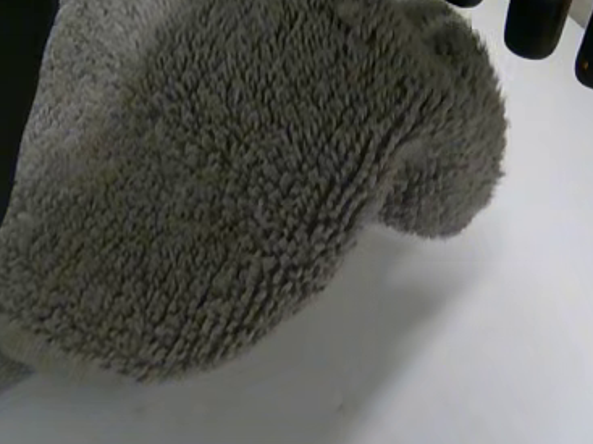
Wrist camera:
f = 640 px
[request] Estimate depth: the surface at (369, 255).
[reply] Roughly 229 millimetres.
[request] How far does the camera sit from the surface at (343, 362)?
[reply] Roughly 191 millimetres.
[request] please estimate depth for the surface at (309, 412)
[reply] Roughly 174 millimetres.
